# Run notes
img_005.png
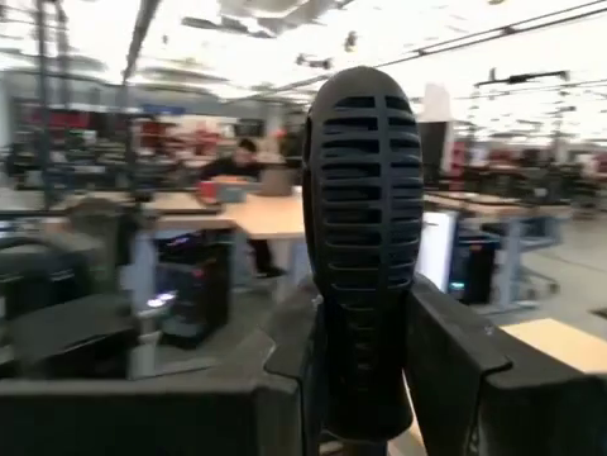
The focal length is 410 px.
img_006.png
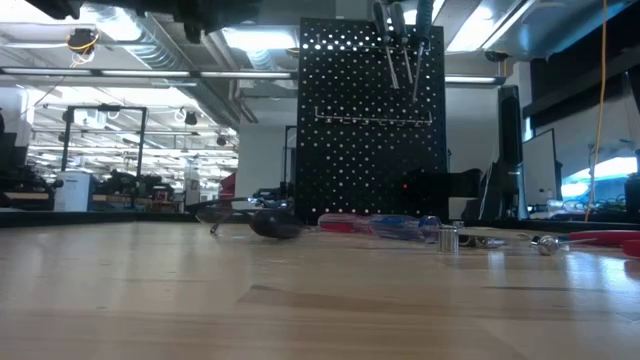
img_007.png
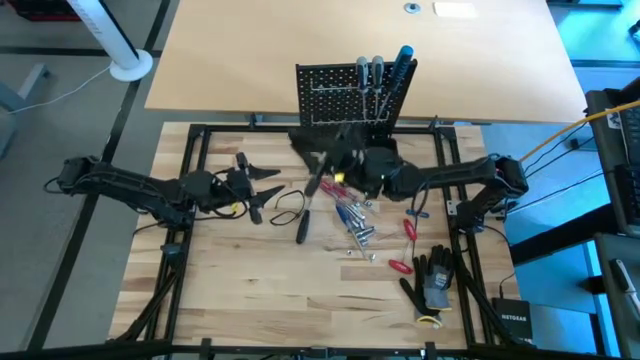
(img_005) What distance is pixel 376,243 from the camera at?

0.09 m or so.

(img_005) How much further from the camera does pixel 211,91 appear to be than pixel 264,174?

Close to 2.09 m.

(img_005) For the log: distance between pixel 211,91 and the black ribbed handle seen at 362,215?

Estimated: 5.43 m.

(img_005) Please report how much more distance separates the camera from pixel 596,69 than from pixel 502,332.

Roughly 3.93 m.

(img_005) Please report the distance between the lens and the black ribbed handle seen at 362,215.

About 0.09 m from the camera.

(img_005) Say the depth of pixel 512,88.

4.13 m.

